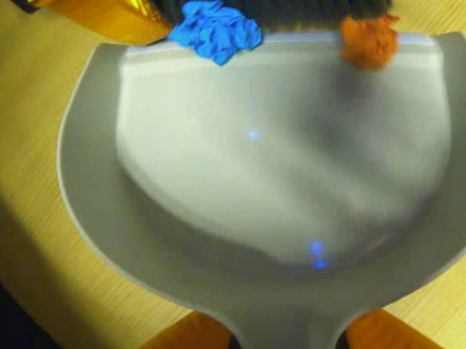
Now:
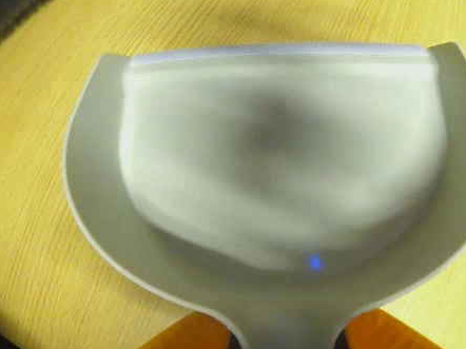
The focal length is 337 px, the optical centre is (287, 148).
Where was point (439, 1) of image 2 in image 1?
out of view
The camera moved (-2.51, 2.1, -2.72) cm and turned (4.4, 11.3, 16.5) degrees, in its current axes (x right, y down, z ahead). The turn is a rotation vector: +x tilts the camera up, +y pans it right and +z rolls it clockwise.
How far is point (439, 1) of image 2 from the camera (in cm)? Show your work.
In image 1: out of view, so can't triangulate
Depth ~ 27.6 cm
